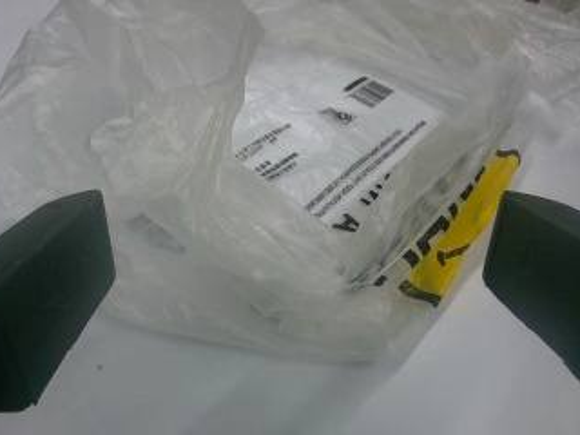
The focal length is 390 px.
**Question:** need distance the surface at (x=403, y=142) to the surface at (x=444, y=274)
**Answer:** 4.4 inches.

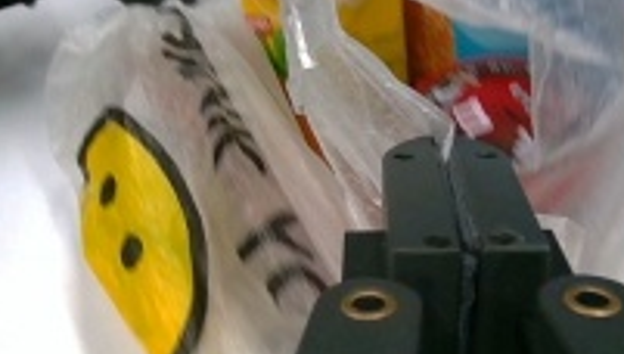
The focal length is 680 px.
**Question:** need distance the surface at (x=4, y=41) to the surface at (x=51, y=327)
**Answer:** 8.9 inches.

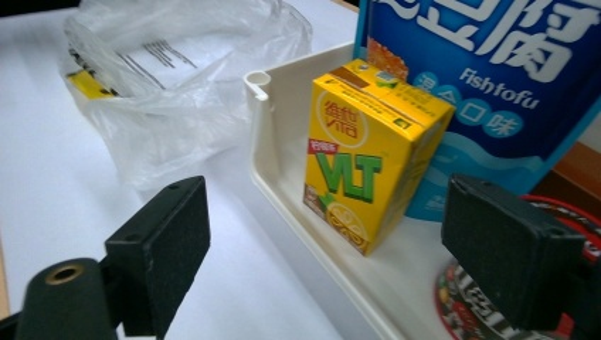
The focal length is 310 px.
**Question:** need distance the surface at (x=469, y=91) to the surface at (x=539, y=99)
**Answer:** 1.2 inches.

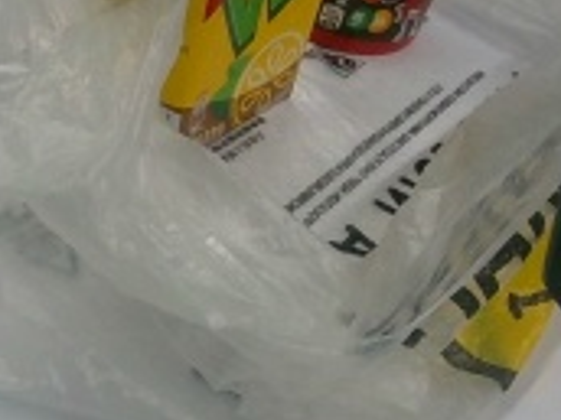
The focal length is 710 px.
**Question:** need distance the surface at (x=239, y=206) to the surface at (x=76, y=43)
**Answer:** 2.0 inches.

